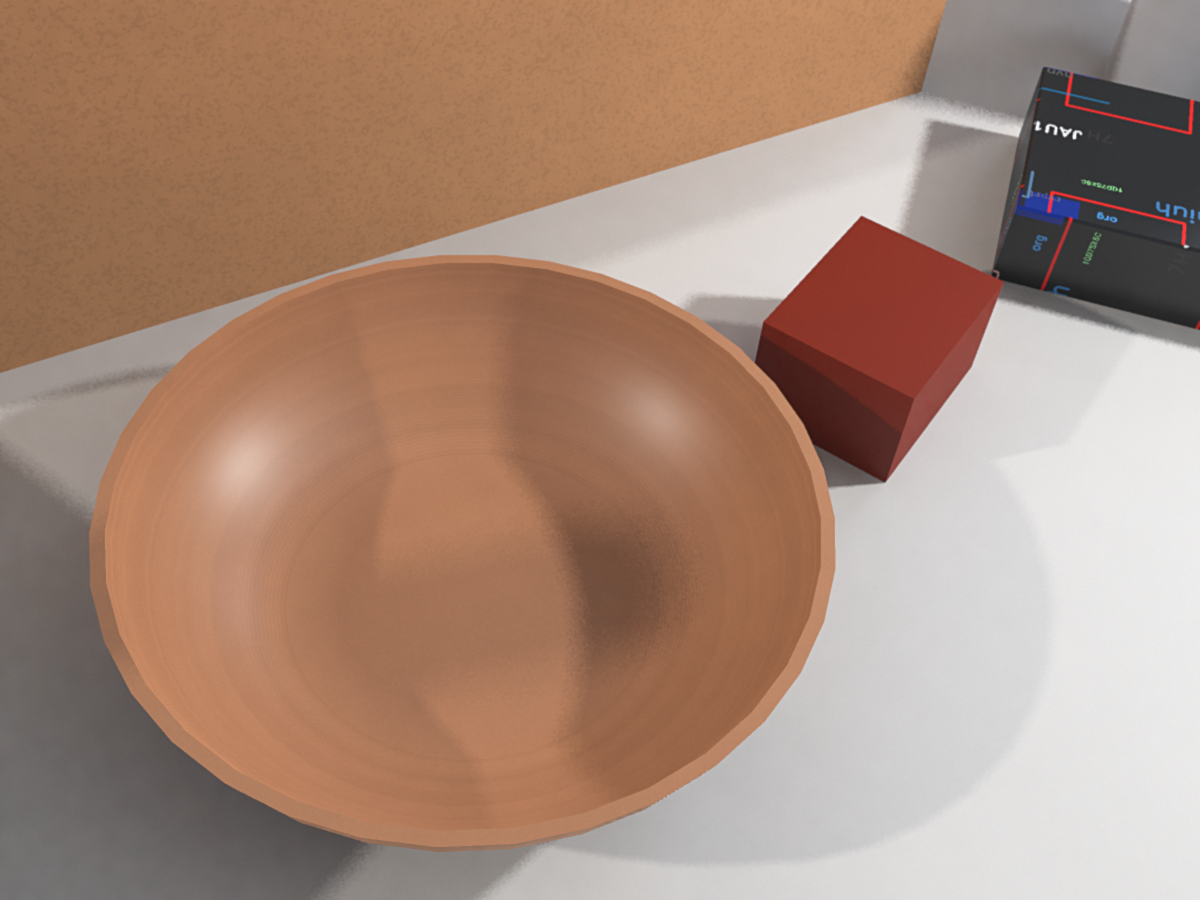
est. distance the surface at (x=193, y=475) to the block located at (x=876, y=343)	16.4 centimetres.
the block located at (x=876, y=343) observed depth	33.7 centimetres.
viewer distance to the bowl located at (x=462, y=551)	32.2 centimetres.
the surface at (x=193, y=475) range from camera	30.9 centimetres.
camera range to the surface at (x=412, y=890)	27.3 centimetres.
